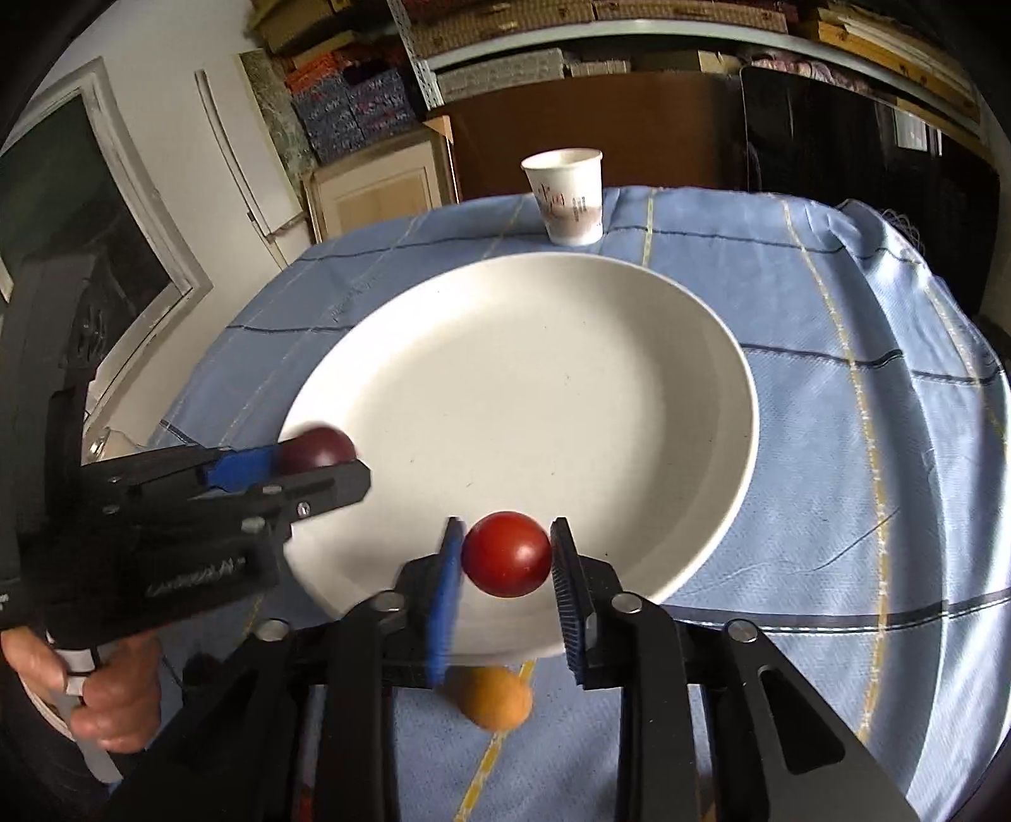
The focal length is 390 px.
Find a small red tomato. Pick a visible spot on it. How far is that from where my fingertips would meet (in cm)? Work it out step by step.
Where the fingertips would meet: at (511, 538), depth ≈ 12.9 cm
Small red tomato: at (507, 552), depth ≈ 10.2 cm
Ahead = object depth − fingertip depth = 10.2 − 12.9 = -2.7 cm
Right of the fingertips ≈ -0.1 cm
Down from the fingertips ≈ -0.4 cm
Total distance = √(ahead² + right² + down²) = √((-2.7)² + (-0.1)² + (-0.4)²) = 2.7 cm
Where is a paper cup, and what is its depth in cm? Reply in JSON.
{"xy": [563, 178], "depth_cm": 27.6}
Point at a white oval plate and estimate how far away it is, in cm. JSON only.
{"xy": [545, 386], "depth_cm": 22.1}
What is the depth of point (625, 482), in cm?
17.2
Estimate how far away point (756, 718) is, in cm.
4.0
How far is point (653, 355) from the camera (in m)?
0.210
